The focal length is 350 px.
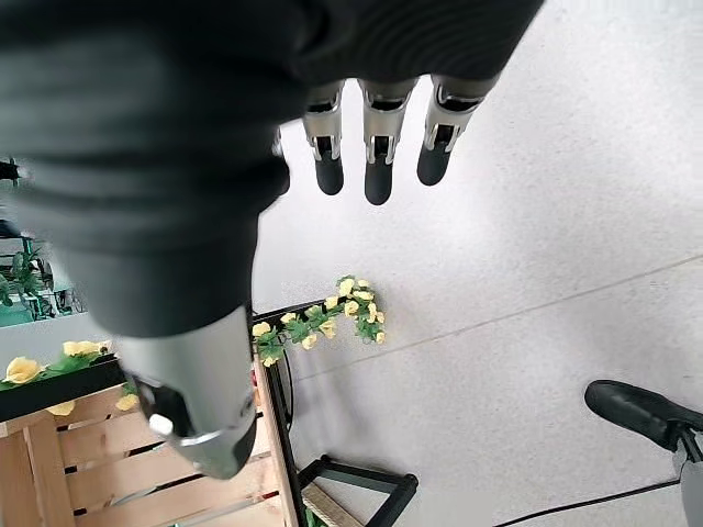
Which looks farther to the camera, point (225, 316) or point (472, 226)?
point (472, 226)

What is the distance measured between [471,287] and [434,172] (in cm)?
54.4

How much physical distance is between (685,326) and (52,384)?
0.772 metres

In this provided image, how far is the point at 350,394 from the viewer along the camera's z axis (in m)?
0.924

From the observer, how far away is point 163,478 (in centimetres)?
53.6

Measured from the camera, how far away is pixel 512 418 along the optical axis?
2.105 feet

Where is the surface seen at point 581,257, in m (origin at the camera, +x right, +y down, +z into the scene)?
(0.388, -0.036, 0.548)

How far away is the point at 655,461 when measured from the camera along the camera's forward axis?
515mm

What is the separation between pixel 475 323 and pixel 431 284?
4.51 inches

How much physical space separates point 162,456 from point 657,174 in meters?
0.835

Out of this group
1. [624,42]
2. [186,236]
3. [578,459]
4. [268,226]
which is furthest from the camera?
[268,226]

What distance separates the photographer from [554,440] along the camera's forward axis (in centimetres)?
60.0

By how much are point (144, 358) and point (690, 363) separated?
0.679 meters

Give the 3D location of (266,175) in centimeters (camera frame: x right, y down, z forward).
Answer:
(-1.3, -2.0, 6.6)

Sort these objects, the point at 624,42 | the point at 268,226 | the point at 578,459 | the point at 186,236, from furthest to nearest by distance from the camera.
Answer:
the point at 268,226
the point at 578,459
the point at 624,42
the point at 186,236

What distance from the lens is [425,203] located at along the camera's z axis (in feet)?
2.347

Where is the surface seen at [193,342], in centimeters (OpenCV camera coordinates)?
(-3.1, 1.3, 7.6)

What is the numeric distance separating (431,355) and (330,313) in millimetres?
245

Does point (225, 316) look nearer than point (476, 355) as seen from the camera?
Yes

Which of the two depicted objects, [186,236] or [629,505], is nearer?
[186,236]

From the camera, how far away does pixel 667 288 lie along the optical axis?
48.7 centimetres

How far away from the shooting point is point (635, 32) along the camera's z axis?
1.559ft

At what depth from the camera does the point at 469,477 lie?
0.709 meters
